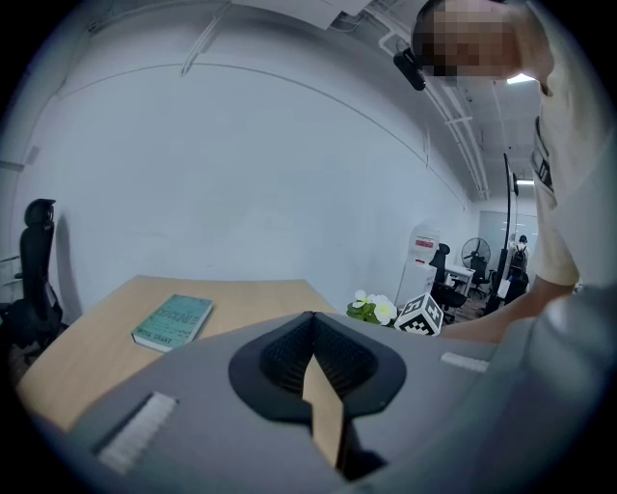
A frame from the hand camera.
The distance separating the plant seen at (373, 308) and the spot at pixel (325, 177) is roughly 85.3 centimeters.
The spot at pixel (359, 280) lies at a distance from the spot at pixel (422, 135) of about 206.1 centimeters.
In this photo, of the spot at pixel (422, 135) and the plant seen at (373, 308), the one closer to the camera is the plant seen at (373, 308).
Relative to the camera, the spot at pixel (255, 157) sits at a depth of 71.4 centimeters.
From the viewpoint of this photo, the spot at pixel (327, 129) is 85.3 centimeters away.
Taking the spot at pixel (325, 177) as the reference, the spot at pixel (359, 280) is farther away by 28.5 centimeters.
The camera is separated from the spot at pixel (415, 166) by 133.1 centimeters.
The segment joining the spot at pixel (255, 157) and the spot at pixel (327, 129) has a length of 54.1 centimeters.
